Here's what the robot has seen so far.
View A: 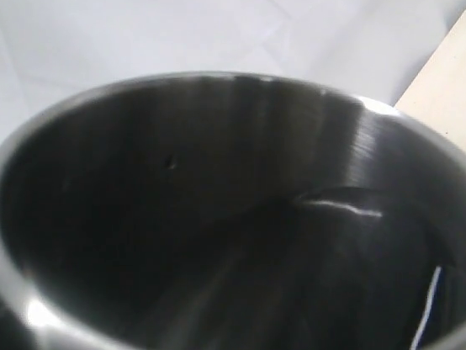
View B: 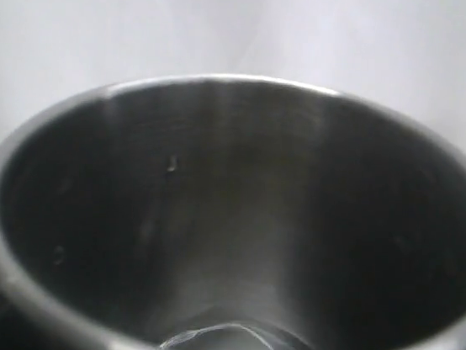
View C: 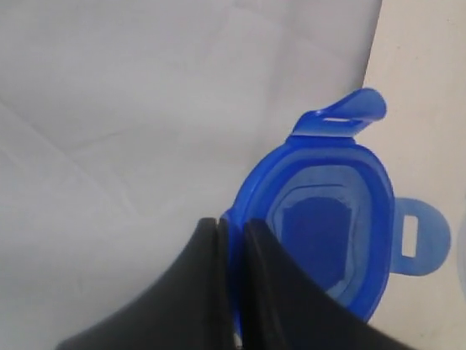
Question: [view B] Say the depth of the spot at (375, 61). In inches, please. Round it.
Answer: 11 inches

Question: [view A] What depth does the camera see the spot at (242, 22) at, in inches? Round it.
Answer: 17 inches

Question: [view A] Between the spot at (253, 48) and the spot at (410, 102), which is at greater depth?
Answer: the spot at (410, 102)

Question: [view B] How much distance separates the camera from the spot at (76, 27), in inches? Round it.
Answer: 8 inches

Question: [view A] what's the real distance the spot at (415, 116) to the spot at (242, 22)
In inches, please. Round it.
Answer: 9 inches

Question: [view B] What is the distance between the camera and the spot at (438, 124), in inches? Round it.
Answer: 12 inches

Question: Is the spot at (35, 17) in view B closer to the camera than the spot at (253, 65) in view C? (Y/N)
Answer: Y

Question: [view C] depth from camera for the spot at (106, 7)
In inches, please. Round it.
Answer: 16 inches

